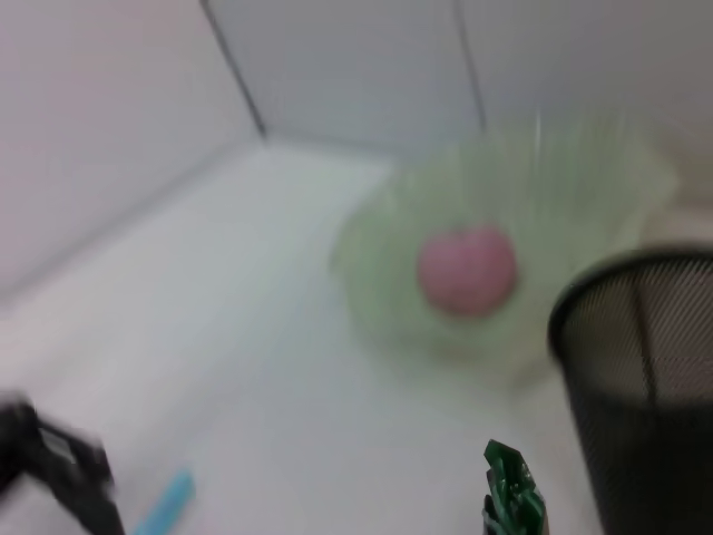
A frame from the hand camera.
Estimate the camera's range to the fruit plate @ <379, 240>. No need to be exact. 47 centimetres
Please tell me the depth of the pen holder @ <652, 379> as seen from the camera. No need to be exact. 30 centimetres
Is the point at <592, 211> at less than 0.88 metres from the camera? yes
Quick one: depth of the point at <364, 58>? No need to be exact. 62 centimetres
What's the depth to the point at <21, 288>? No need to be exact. 74 centimetres
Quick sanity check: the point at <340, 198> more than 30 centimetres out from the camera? yes
